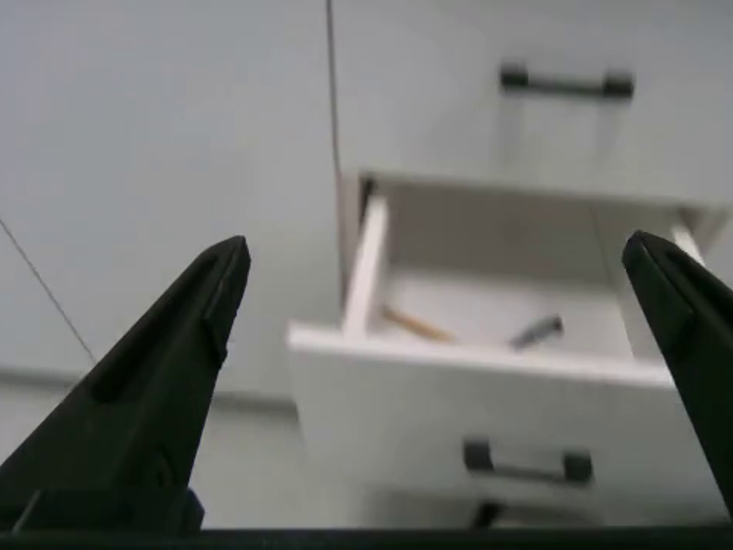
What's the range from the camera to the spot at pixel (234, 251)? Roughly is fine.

~5 in

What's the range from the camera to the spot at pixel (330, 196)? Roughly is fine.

~19 in

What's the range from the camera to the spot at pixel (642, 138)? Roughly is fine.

~16 in

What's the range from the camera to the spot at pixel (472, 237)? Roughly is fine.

~25 in

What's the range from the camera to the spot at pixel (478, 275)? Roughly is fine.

~24 in

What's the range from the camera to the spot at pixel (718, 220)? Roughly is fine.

~18 in

